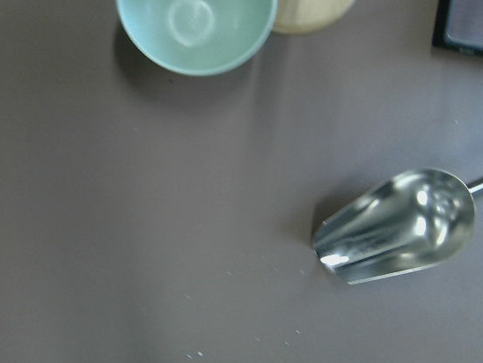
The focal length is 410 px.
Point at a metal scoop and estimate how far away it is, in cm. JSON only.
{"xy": [411, 222], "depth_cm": 39.7}
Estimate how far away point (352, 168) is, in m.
0.42
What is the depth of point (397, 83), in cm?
42.0
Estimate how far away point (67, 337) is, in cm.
39.5
